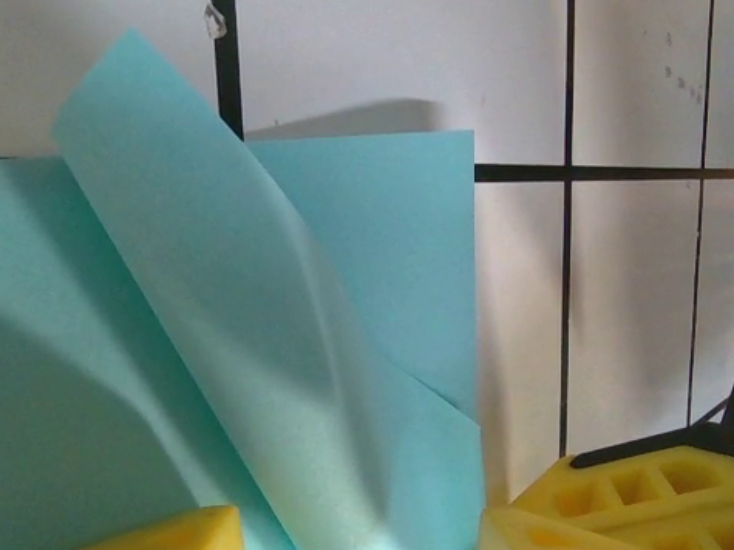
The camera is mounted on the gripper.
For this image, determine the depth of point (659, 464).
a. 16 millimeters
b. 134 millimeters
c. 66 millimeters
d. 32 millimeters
b. 134 millimeters

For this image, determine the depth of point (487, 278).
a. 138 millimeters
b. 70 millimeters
a. 138 millimeters

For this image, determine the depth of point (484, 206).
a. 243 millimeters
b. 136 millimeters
b. 136 millimeters

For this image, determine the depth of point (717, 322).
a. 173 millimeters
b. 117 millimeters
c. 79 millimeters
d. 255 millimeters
d. 255 millimeters

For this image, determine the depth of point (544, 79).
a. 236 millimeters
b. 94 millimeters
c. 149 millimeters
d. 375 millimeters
c. 149 millimeters

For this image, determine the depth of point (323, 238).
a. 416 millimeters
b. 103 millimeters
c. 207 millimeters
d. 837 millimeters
b. 103 millimeters

